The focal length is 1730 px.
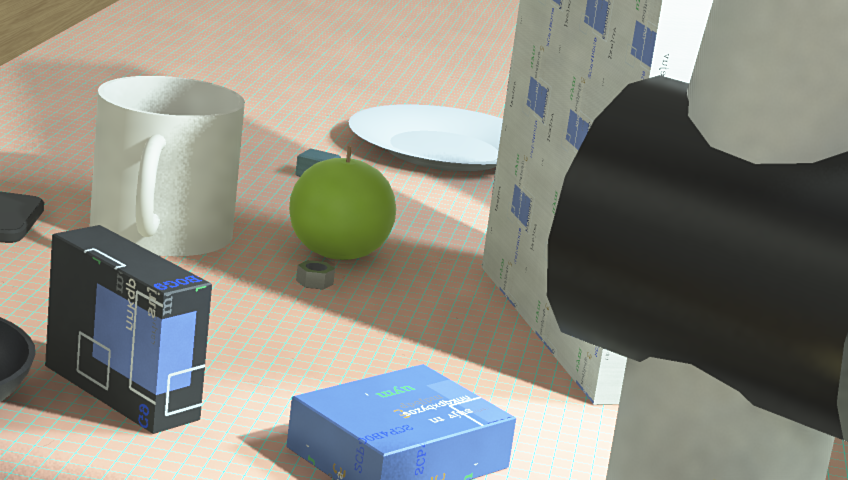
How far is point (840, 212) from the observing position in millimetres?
553

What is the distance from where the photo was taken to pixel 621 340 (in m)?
0.61

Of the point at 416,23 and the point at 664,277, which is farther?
the point at 416,23

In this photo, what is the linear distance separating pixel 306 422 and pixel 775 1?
0.33 m

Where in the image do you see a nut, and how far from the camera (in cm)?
(315, 274), 101.3 cm

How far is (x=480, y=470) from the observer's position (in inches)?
32.09

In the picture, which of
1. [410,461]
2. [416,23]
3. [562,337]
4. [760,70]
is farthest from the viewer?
[416,23]

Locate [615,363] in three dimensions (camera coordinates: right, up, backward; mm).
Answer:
(100, -64, -904)

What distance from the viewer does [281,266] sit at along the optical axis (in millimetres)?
1044

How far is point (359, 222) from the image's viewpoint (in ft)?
3.40

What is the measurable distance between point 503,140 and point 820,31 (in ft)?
1.61

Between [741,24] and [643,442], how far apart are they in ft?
0.49

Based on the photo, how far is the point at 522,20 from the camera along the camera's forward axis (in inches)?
40.18

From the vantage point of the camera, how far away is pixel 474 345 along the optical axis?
0.97m

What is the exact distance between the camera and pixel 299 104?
1.39 m

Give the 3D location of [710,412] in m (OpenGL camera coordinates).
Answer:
(0.098, -0.059, -0.595)

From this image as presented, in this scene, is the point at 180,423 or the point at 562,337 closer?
the point at 180,423

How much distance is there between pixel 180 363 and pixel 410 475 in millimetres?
123
